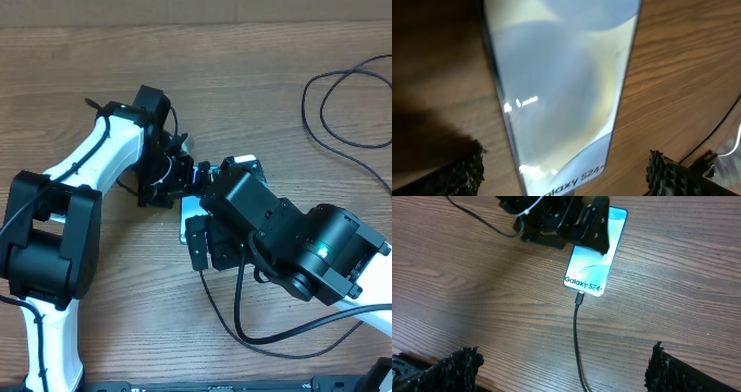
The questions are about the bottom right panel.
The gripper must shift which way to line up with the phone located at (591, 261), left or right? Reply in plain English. Right, judging by the image.
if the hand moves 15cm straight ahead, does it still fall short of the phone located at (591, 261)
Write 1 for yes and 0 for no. 1
